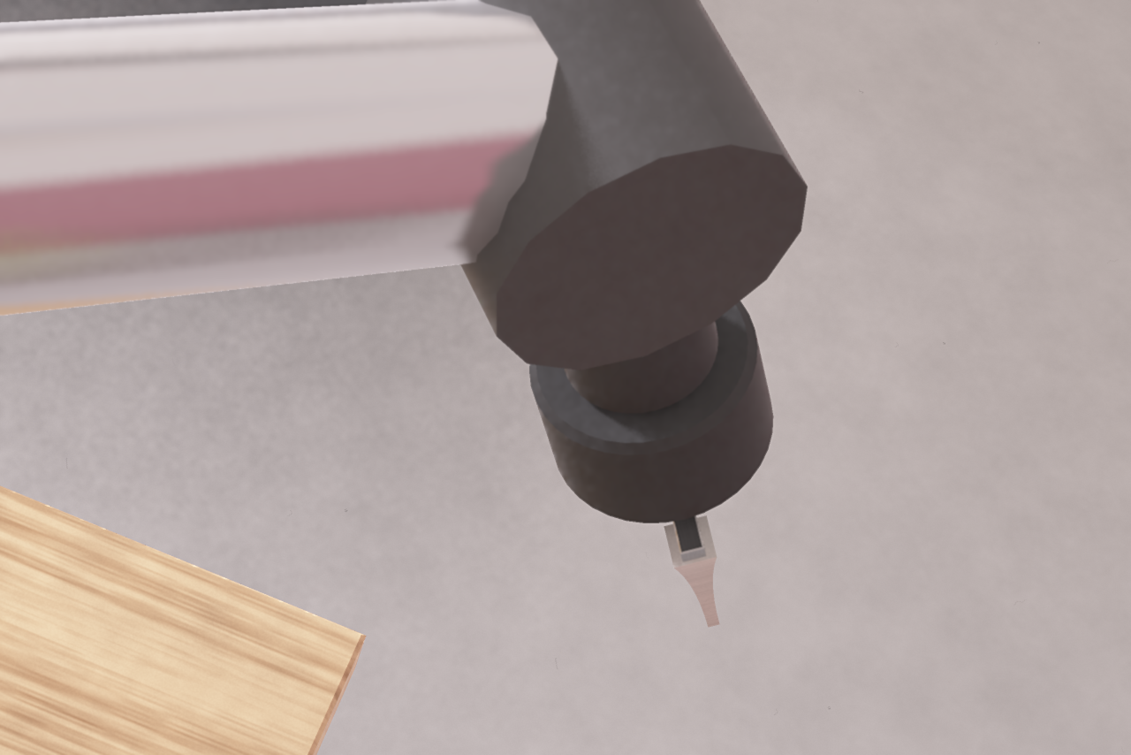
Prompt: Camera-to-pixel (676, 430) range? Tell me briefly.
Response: Close to 1034 millimetres.

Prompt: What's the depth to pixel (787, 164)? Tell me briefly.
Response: Around 916 millimetres.

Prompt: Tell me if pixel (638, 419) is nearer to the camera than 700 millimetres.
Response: Nope.

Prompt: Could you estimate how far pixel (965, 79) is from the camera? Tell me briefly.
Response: 2739 millimetres.

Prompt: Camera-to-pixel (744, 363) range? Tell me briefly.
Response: Close to 1044 millimetres.

